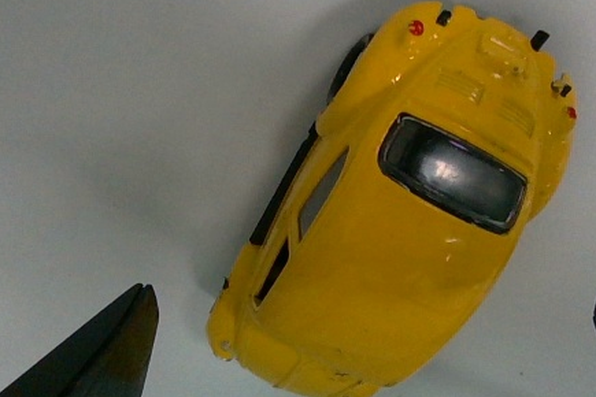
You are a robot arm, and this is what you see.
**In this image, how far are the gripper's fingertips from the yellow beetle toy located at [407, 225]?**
1.6 centimetres.

